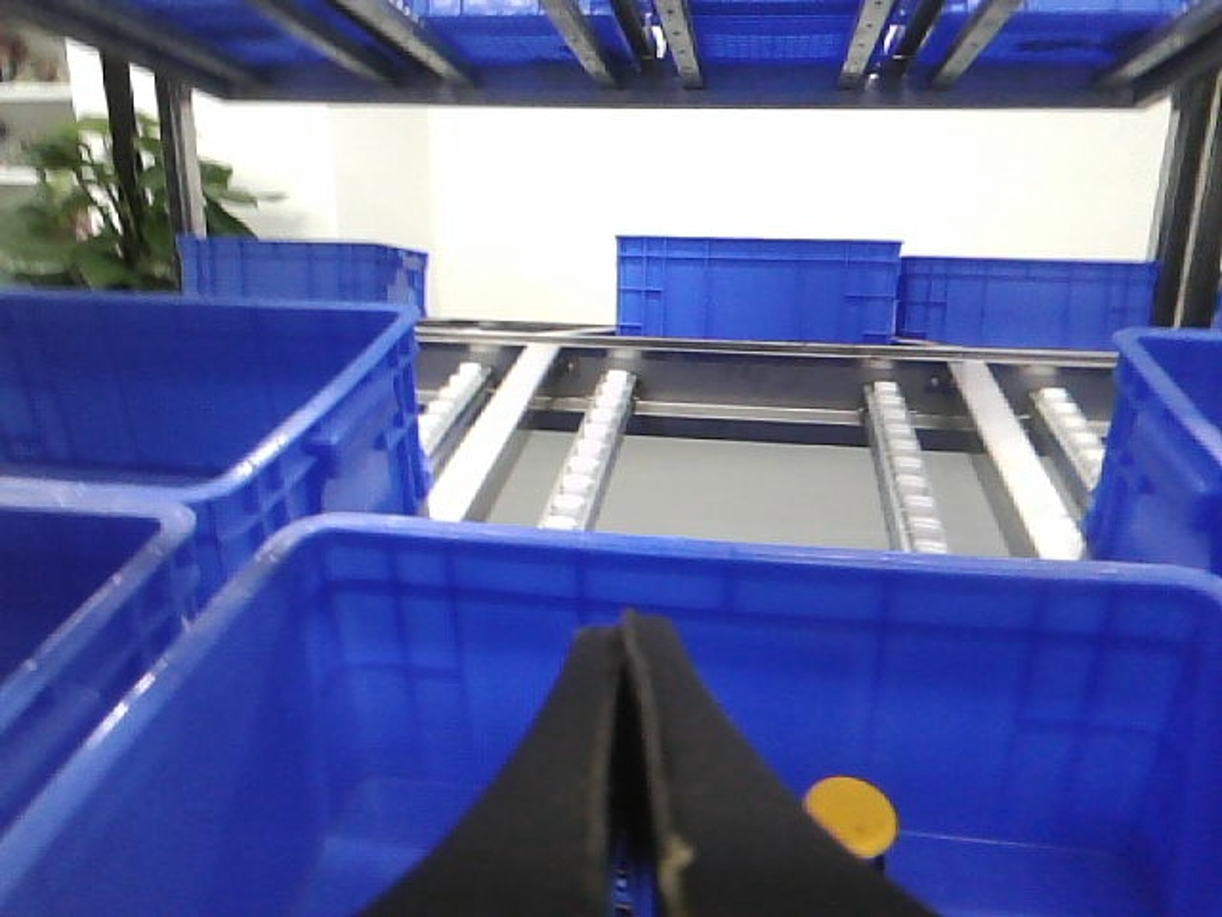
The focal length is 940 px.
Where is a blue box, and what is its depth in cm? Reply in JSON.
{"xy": [260, 415], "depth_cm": 82.3}
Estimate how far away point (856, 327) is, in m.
1.46
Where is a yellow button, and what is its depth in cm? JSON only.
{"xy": [850, 807], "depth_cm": 40.1}
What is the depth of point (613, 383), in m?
1.09
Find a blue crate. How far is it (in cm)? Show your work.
Position in the image: (684, 287)
Opposite edges: (620, 287), (895, 292)
Size in the image = sqrt((895 - 620)^2 + (292 - 287)^2) = 275 px
True size: about 42.4 cm
Distance from the camera = focal length * true size / size in the image = 940 * 42.4 / 275 = 144.9 cm
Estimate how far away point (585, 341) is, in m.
1.14
